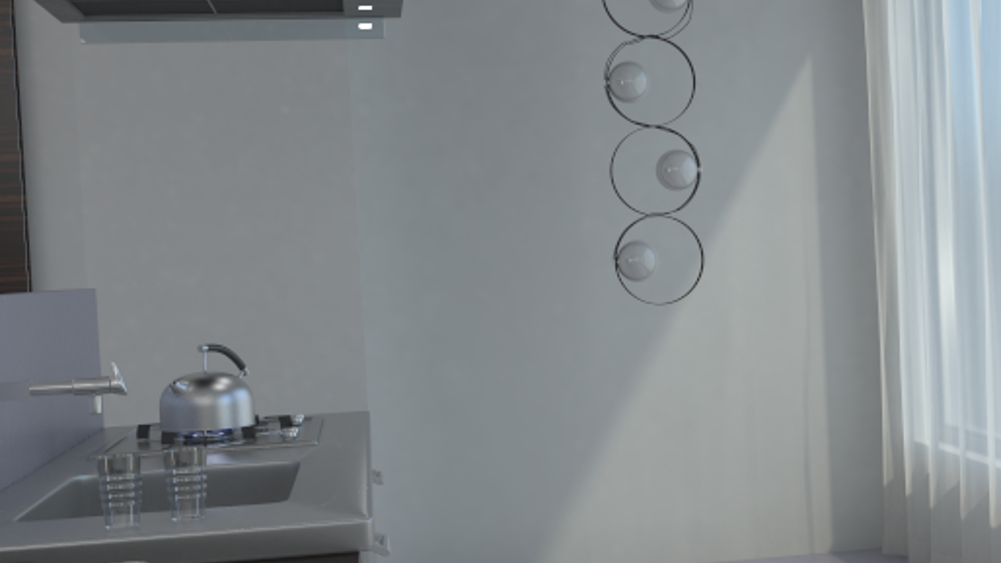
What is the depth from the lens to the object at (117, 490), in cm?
288.3
